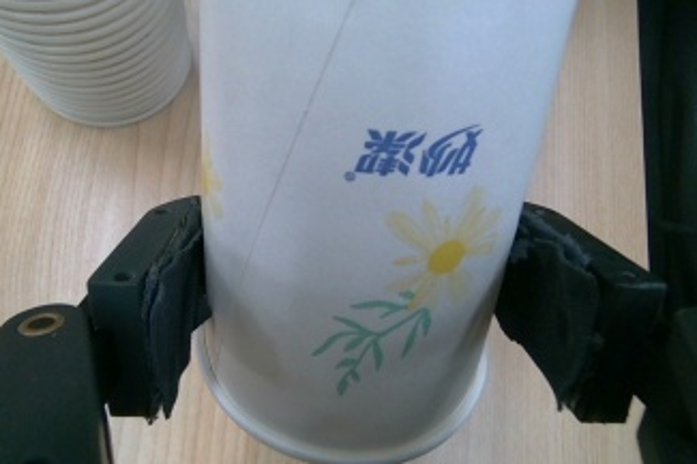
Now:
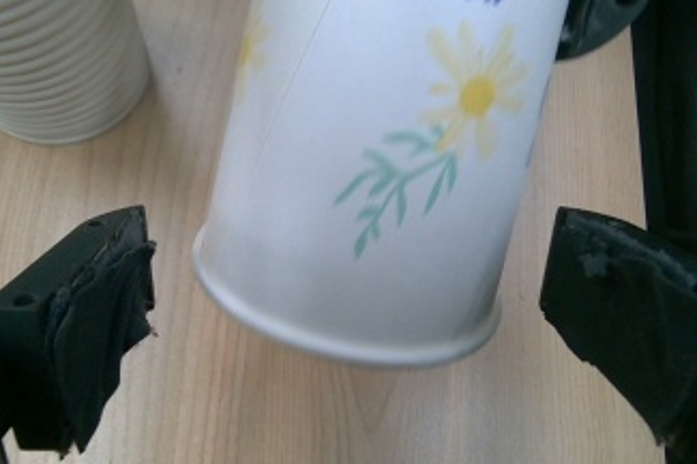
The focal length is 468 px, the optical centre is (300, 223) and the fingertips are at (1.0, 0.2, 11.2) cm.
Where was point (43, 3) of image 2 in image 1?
[119, 1]
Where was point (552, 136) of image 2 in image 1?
[561, 130]
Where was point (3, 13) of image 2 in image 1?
[83, 10]
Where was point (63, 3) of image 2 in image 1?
[134, 1]
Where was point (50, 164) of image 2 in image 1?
[100, 145]
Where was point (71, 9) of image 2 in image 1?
[140, 6]
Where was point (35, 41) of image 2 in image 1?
[104, 35]
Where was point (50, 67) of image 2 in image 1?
[112, 58]
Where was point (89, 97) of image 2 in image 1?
[140, 85]
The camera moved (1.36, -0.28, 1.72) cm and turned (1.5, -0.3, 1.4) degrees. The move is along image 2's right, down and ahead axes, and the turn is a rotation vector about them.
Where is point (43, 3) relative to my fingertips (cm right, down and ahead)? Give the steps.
In image 1: (119, 1)
Lens distortion: small
Without the rotation = (119, 1) rotated by (-1.5, 0.3, -1.4) degrees = (119, 21)
Shift in x = 119 - 43 = 76 px
Pixels from centre = 119 - 300 = -181 px
Depth = (focal length × move right - pixels from centre × move ahead) / shift = (468 × 1.36 - (-181) × 1.72) / 76 = (636.48 - (-311.32)) / 76 = 947.8 / 76 = 12.5 cm
Right of the camera = (x - centre x) × depth / focal length = (43 - 300) × 12.5 / 468 = -6.9 cm
Down from the camera = (y - centre y) × depth / focal length = (3 - 223) × 12.5 / 468 = -5.9 cm
From the fingertips = (right, down, depth) - fingertips = (-6.9, -5.9, 12.5) - (1.0, 0.2, 11.2) = (-7.9, -6.1, 1.3) cm
Between the fingers? no
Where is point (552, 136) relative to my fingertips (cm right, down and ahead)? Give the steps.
In image 1: (561, 130)
Lens distortion: small
Without the rotation = (561, 130) rotated by (-1.5, 0.3, -1.4) degrees = (561, 136)
Shift in x = 561 - 552 = 9 px, too small to triangulate
Estimated depth ≈ 21.9 cm
Right of the camera = (x - centre x) × depth / focal length = (552 - 300) × 21.9 / 468 = 11.8 cm
Down from the camera = (y - centre y) × depth / focal length = (136 - 223) × 21.9 / 468 = -4.1 cm
From the fingertips = (right, down, depth) - fingertips = (11.8, -4.1, 21.9) - (1.0, 0.2, 11.2) = (10.8, -4.3, 10.7) cm
Between the fingers? no
